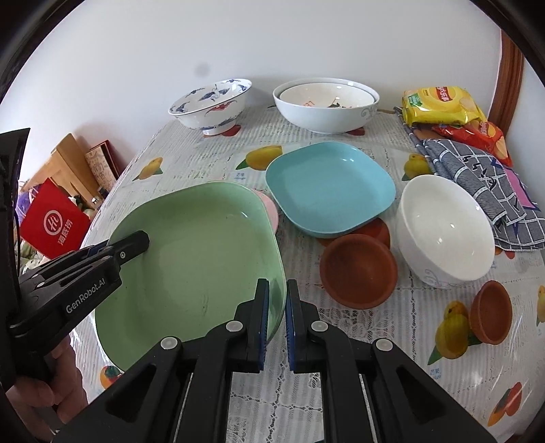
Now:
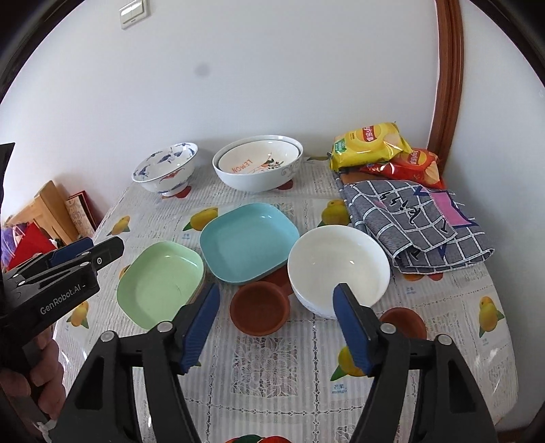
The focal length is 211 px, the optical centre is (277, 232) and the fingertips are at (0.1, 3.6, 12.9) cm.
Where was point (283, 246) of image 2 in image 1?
[373, 196]
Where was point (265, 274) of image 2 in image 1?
[357, 228]
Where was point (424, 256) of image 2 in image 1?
[504, 230]
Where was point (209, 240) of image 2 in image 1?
[276, 180]
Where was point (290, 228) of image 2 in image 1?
[381, 176]
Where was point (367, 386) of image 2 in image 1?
[458, 371]
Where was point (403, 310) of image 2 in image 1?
[498, 285]
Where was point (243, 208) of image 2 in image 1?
[317, 146]
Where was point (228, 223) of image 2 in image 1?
[298, 163]
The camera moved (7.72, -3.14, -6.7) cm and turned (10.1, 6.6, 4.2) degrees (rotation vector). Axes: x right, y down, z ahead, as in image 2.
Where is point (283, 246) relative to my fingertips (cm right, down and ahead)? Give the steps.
Match in image 1: (373, 196)
Lens distortion: too large to triangulate
Depth ≈ 32.2 cm
Right of the camera = (x − centre x) × depth / focal length = (283 − 277) × 32.2 / 211 = 0.9 cm
Down from the camera = (y − centre y) × depth / focal length = (246 − 232) × 32.2 / 211 = 2.1 cm
Offset = (right, down, depth) − fingertips = (0.9, 2.1, 32.2) − (0.1, 3.6, 12.9) = (0.8, -1.5, 19.3) cm
Between the fingers? no
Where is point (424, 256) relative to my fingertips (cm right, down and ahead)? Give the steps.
Match in image 1: (504, 230)
Lens distortion: too large to triangulate
Depth ≈ 26.8 cm
Right of the camera ≈ 23.1 cm
Down from the camera ≈ 3.7 cm
Offset = (right, down, depth) − fingertips = (23.1, 3.7, 26.8) − (0.1, 3.6, 12.9) = (23.0, 0.1, 13.9) cm
Between the fingers? no
